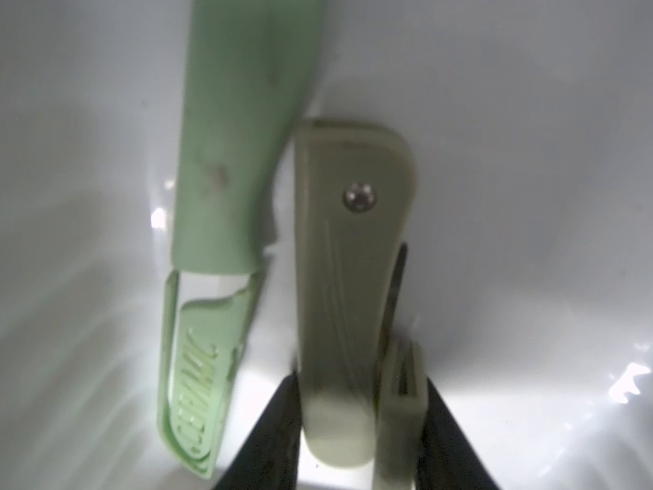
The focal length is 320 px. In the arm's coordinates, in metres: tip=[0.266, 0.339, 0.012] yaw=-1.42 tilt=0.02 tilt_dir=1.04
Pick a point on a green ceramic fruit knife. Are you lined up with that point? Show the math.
Green ceramic fruit knife: pixel (245, 123)
Going straight down, the gripper lands at: (361, 394)
Error right in the image ≈ -0.021 m
Error up in the image ≈ 0.075 m
Image right, in the arm's axes = (cos(yaw), sin(yaw)) = (cos(-1.42), sin(-1.42)) = (0.150, -0.989)
Image up, in the arm's axes = (-sin(yaw), cos(yaw)) = (0.989, 0.150)
Move = error right × image right + error up × image up = -0.021 × (0.150, -0.989) + 0.075 × (0.989, 0.150) = (0.071, 0.032) m
Goal = tip + move = (0.266, 0.339) + (0.071, 0.032) = (0.337, 0.371) m
Length of the move = √(0.071² + 0.032²) = 0.078 m
Lined up (within 0.02 m)? 0.078 ≥ 0.02, so no
